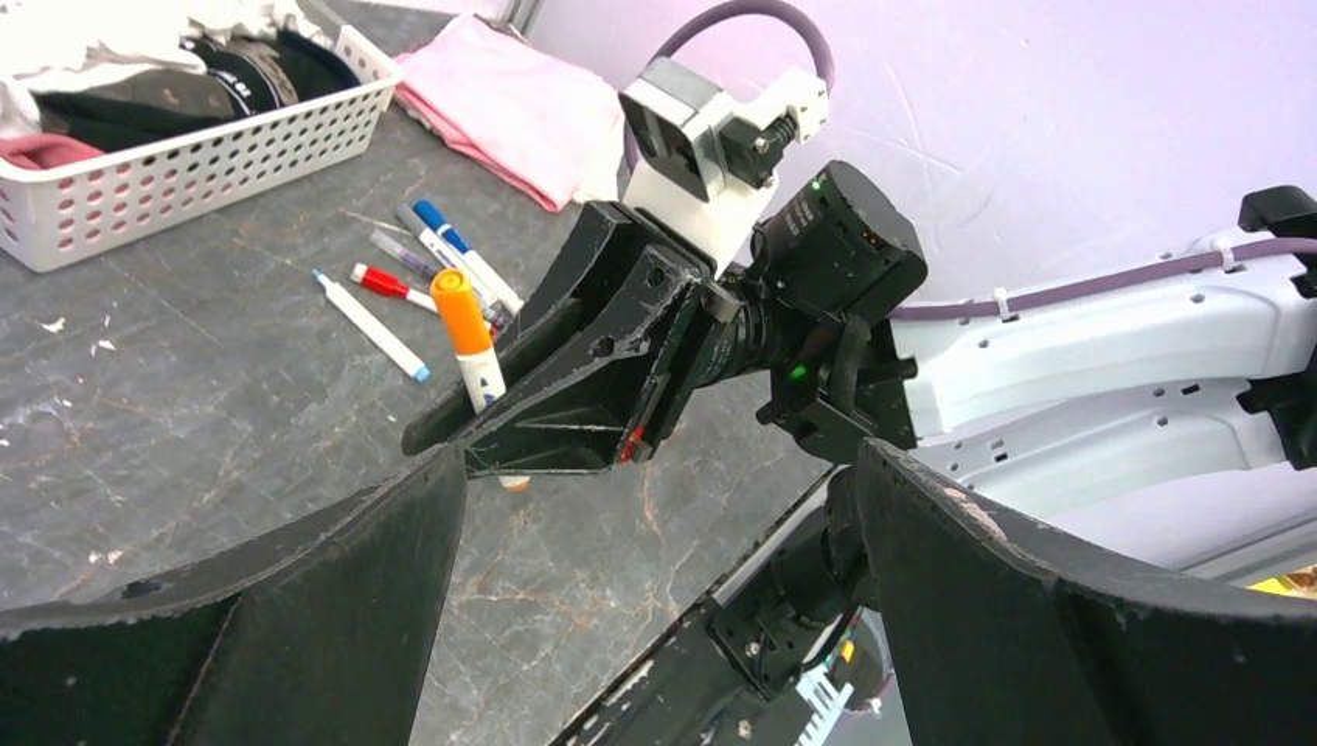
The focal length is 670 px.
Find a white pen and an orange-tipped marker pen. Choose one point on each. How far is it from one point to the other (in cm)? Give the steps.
White pen: at (376, 333), depth ~ 47.4 cm
Orange-tipped marker pen: at (451, 288), depth ~ 21.0 cm
Offset across the image ~ 13.9 cm
Depth offset = 47.4 - 21.0 = 26.4 cm
Straight-line distance = sqrt(offset across the image**2 + depth offset**2) = sqrt(13.9**2 + 26.4**2) = 29.8 cm
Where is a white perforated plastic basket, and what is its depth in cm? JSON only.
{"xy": [79, 209], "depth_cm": 36.4}
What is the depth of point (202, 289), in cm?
42.9
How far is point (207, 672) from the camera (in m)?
0.065
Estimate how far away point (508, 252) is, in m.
0.611
